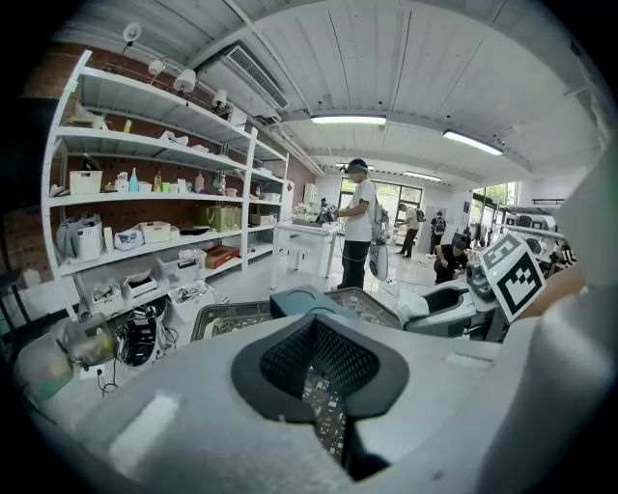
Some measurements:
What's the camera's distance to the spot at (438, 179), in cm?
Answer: 337.7cm
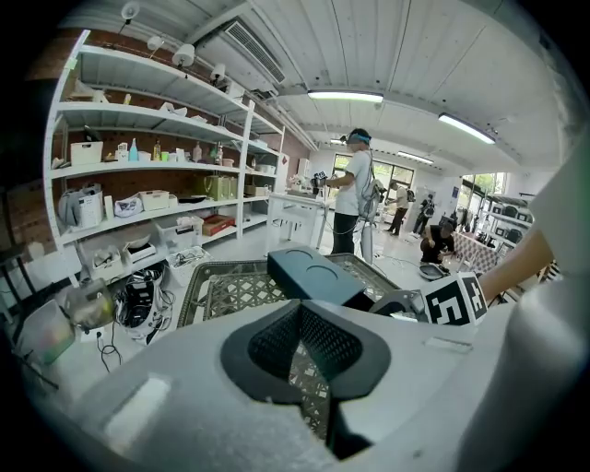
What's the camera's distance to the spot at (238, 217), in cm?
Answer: 193.9cm
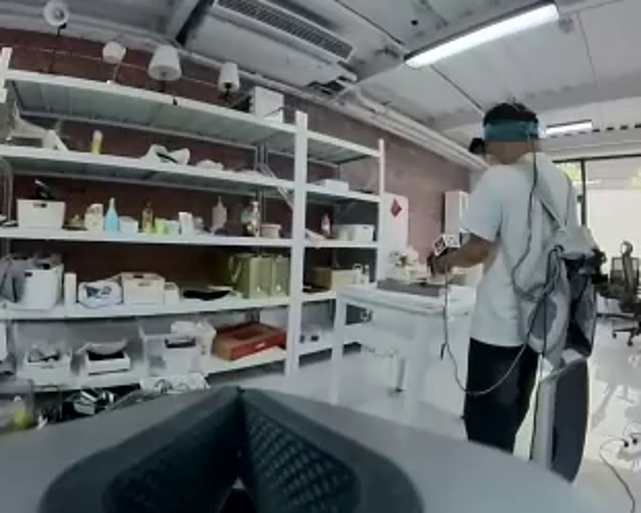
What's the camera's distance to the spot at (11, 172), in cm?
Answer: 133.9cm
